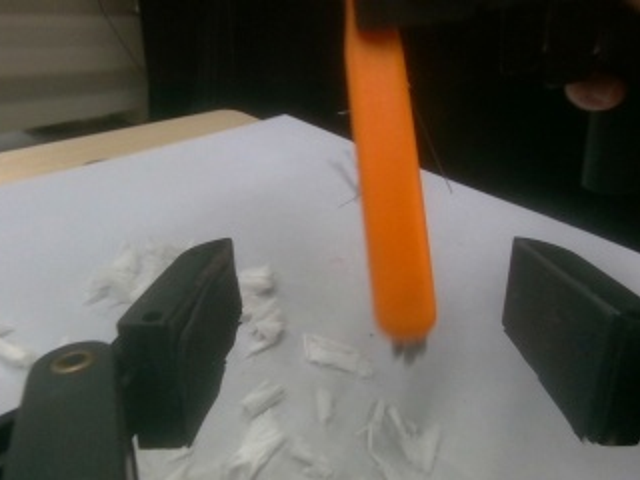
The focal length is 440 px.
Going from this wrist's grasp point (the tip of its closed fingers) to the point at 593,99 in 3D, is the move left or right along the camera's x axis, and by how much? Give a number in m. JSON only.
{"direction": "right", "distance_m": 0.090}

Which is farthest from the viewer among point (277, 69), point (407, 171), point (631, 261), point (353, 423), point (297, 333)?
point (277, 69)

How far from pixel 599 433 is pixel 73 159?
19.00 inches

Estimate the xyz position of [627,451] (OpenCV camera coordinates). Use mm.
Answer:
(164, 113, 226)

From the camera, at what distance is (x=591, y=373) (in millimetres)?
72

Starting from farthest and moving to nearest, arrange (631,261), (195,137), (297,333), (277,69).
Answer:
(277,69)
(195,137)
(631,261)
(297,333)

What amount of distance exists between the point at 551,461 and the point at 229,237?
24.6 cm

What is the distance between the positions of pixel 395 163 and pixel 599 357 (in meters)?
0.08

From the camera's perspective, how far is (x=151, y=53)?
1.41m

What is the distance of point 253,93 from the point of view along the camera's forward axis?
127.5 cm

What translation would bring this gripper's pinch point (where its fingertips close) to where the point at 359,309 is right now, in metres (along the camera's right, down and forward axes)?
(0.013, 0.038, 0.172)

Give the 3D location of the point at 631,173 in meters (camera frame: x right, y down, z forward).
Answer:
(0.130, -0.028, 0.177)

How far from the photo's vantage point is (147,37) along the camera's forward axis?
138.6 cm

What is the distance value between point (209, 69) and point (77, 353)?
1.41 metres

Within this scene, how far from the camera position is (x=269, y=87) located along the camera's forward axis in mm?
1228

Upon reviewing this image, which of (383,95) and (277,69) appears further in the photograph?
(277,69)

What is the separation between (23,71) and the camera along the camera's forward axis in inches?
49.78

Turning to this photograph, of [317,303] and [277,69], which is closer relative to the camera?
[317,303]

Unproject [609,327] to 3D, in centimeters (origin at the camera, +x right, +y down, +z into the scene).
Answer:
(4.6, 1.4, 6.8)

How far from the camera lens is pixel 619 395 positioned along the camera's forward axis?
6.9cm

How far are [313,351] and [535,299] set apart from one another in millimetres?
173

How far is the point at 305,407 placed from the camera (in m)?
0.22

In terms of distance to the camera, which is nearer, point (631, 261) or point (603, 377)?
point (603, 377)

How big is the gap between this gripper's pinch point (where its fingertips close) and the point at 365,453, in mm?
128

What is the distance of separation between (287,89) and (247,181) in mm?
852

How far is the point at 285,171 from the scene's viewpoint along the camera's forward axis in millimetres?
443

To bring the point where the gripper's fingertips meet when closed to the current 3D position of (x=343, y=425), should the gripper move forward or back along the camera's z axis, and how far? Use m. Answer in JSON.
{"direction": "forward", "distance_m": 0.099}
